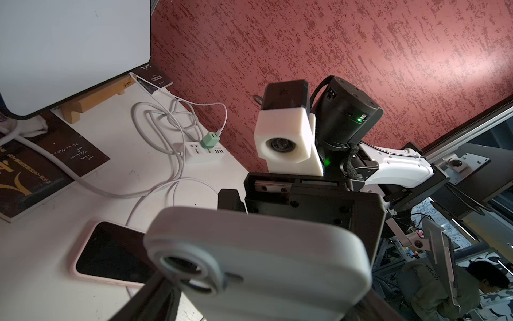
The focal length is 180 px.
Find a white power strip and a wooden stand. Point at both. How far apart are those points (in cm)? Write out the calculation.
White power strip: pixel (196, 154), depth ≈ 50.5 cm
Wooden stand: pixel (79, 105), depth ≈ 31.2 cm
Difference in the image plane ≈ 16.2 cm
Depth difference = 50.5 - 31.2 = 19.3 cm
Straight-line distance = √(difference in the image plane² + depth difference²) = √(16.2² + 19.3²) = 25.2 cm
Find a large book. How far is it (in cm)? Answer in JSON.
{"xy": [45, 183], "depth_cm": 25.5}
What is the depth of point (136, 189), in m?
0.355
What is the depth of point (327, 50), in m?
0.586
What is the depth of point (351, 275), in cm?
4.6
